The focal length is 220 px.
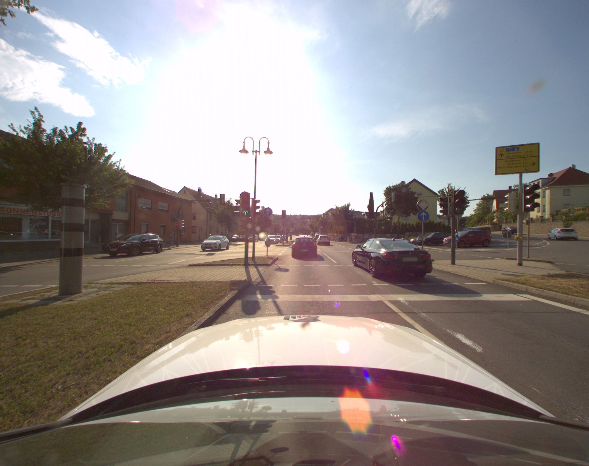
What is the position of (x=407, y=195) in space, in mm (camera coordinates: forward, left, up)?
(34989, -17318, 5637)

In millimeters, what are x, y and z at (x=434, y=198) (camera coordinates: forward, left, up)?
(49202, -30378, 7207)

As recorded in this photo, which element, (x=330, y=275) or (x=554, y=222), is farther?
(x=554, y=222)

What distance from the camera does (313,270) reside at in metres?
9.31

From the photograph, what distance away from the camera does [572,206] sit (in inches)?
1524

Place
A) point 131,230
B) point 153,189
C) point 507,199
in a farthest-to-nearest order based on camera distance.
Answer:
1. point 507,199
2. point 153,189
3. point 131,230

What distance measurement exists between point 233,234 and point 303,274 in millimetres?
52854

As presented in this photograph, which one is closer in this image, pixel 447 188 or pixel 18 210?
pixel 18 210

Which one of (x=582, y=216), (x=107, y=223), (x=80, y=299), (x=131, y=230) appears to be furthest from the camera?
(x=582, y=216)

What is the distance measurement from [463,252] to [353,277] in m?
13.8

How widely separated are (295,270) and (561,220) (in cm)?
5033

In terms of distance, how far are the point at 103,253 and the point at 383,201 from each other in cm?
3578

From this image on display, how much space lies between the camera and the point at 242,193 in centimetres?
1251

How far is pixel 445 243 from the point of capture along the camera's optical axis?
22927 millimetres

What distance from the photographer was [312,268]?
975cm

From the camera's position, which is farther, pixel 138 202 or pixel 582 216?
pixel 582 216

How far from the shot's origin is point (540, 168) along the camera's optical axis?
9219 mm

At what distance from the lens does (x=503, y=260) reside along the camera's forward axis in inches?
448

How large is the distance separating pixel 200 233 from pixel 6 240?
28.6 metres

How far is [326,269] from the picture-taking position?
9513 millimetres

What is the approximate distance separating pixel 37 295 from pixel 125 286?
5.42ft

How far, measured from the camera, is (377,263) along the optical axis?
7.13 metres

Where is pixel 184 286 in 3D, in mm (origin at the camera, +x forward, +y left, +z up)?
(5987, 3104, -1476)
